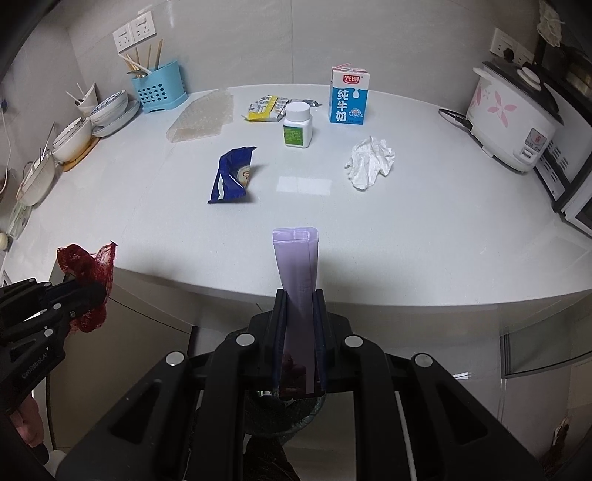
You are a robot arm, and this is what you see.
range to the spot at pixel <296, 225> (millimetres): 269
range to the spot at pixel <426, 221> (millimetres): 271
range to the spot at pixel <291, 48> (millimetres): 414
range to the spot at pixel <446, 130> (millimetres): 408
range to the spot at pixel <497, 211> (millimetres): 283
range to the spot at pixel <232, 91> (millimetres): 502
